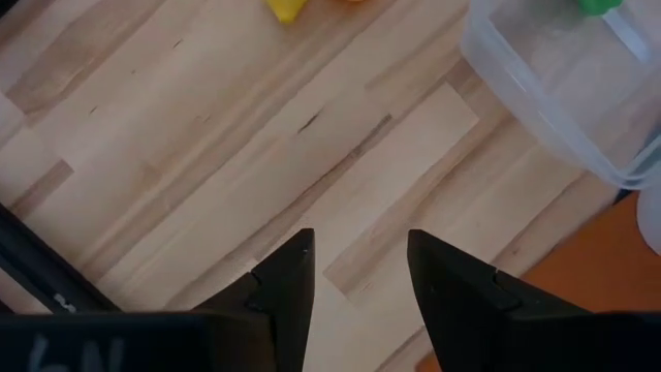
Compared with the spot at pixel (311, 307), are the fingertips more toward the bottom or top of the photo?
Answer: The fingertips are closer to the top edge than the spot at pixel (311, 307).
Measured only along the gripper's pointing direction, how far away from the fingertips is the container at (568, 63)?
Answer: About 19.0 centimetres along the axis.
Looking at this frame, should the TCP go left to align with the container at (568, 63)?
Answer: no
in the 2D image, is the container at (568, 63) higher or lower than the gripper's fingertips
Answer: In the 2D image, the container at (568, 63) appears higher than the gripper's fingertips.
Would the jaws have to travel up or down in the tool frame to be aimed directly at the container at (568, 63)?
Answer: Move the gripper up.
